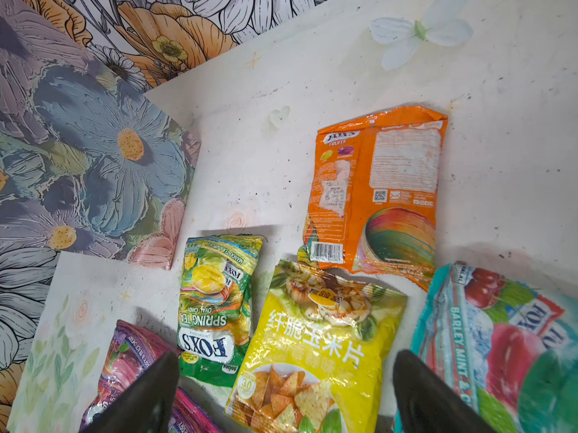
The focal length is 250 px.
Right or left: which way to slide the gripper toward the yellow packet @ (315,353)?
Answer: Right
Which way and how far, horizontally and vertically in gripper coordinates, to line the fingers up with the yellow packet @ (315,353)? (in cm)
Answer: 2.3 centimeters right, 10.9 centimeters down
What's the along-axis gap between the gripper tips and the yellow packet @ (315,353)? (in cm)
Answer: Around 8.5 centimeters
